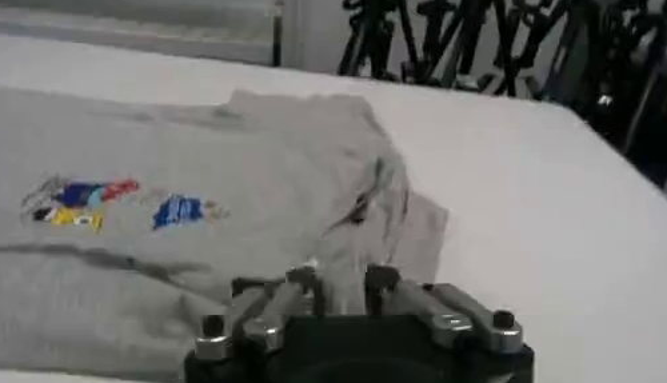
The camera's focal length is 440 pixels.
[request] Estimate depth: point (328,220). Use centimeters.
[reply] 34.9
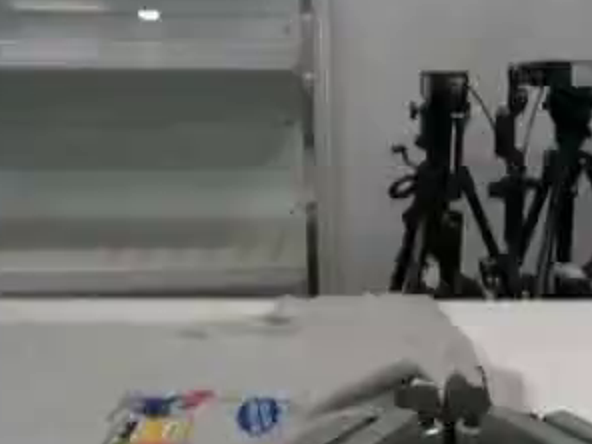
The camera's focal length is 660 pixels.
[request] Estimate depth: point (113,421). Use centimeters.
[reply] 54.1
